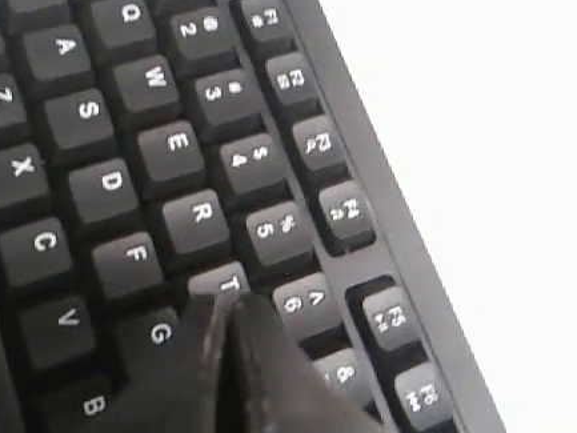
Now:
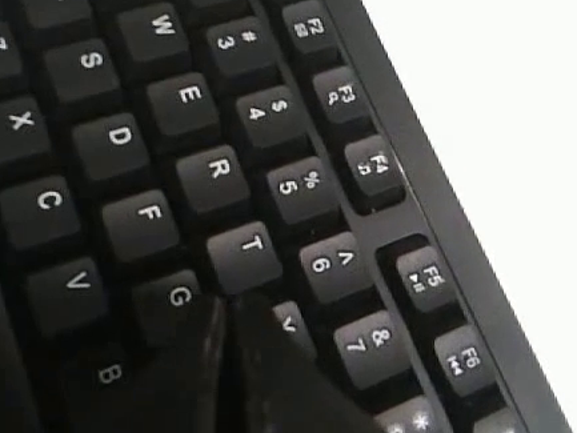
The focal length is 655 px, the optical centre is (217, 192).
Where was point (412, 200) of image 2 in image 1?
[381, 243]
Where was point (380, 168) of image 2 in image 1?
[352, 213]
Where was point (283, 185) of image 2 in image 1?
[260, 229]
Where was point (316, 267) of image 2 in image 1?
[288, 306]
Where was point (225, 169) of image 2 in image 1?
[208, 213]
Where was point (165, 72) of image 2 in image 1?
[156, 121]
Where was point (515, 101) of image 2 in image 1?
[491, 145]
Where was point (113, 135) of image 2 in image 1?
[106, 180]
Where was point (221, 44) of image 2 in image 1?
[209, 95]
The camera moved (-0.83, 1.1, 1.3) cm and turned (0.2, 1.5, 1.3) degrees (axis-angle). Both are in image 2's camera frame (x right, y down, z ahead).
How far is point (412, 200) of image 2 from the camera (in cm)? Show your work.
In image 1: (381, 243)
Lens distortion: small
With the camera's turn undone = (381, 243) rotated by (-0.2, -1.5, -1.3) degrees = (364, 241)
Disparity in x = 364 - 412 = -48 px
Pixels from centre = 364 - 217 = 147 px
Depth = (focal length * move right - pixels from centre * move ahead) / disparity = (655 * (-0.83) - 147 * 1.3) / (-48) = (-543.65 - 191.1) / (-48) = -734.75 / (-48) = 15.3 cm
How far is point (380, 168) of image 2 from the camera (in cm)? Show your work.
In image 1: (352, 213)
Lens distortion: small
With the camera's turn undone = (352, 213) rotated by (-0.2, -1.5, -1.3) degrees = (335, 212)
Disparity in x = 335 - 380 = -45 px
Pixels from centre = 335 - 217 = 118 px
Depth = (focal length * move right - pixels from centre * move ahead) / disparity = (655 * (-0.83) - 118 * 1.3) / (-45) = (-543.65 - 153.4) / (-45) = -697.05 / (-45) = 15.5 cm
